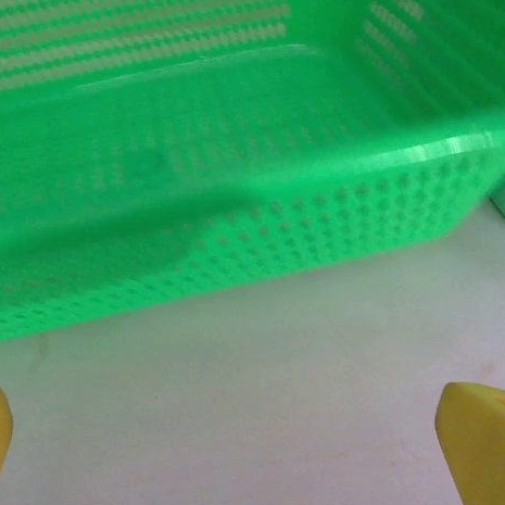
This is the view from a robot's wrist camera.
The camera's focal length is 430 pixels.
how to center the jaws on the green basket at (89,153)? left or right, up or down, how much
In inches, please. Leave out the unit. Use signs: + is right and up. -3.2, 0.4
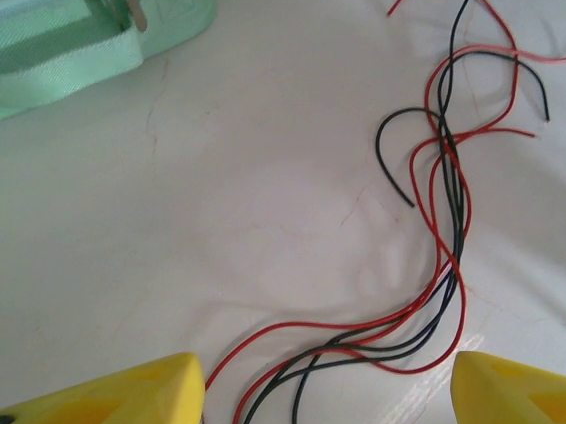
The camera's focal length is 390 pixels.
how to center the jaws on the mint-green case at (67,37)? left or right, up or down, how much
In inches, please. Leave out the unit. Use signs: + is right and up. -6.0, 2.9
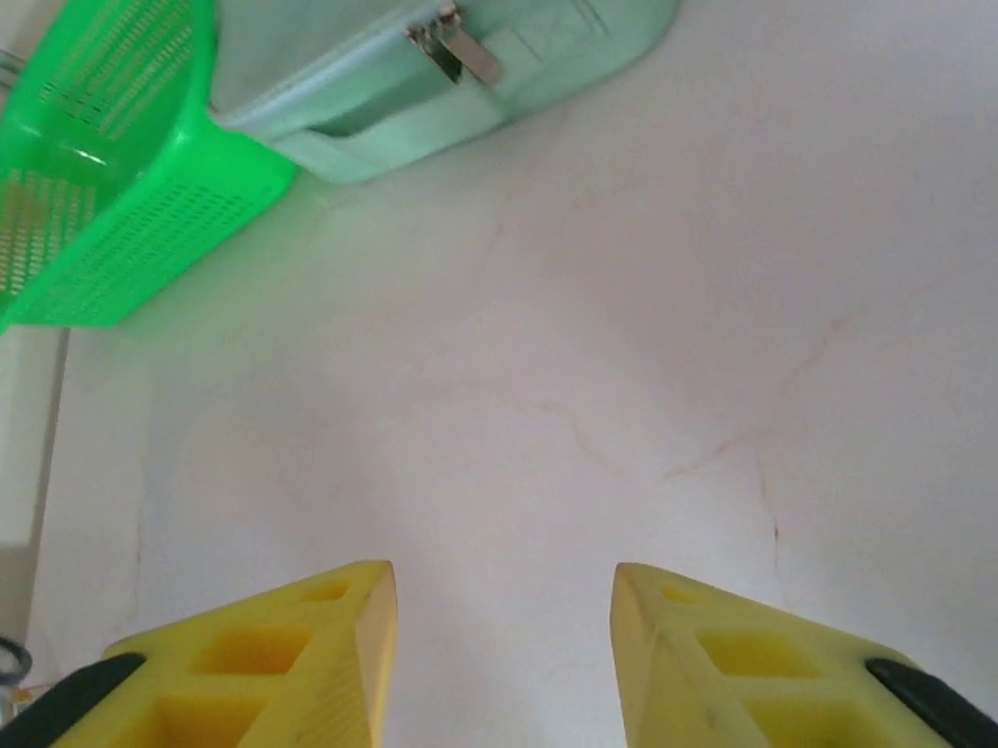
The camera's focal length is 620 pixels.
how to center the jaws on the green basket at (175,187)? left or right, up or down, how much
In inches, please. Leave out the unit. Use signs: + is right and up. -7.8, 0.3
